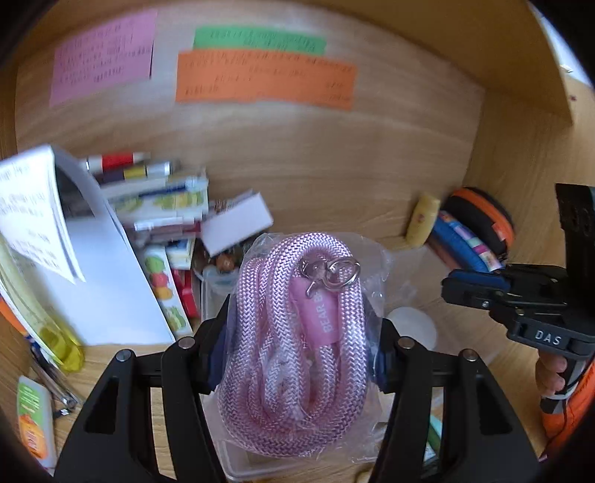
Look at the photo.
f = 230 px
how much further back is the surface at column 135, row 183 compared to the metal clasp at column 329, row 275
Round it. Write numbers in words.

five centimetres

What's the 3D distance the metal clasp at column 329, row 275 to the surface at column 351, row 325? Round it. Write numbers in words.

three centimetres

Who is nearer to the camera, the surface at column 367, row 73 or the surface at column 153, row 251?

the surface at column 153, row 251

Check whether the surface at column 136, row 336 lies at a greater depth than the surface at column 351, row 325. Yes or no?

yes

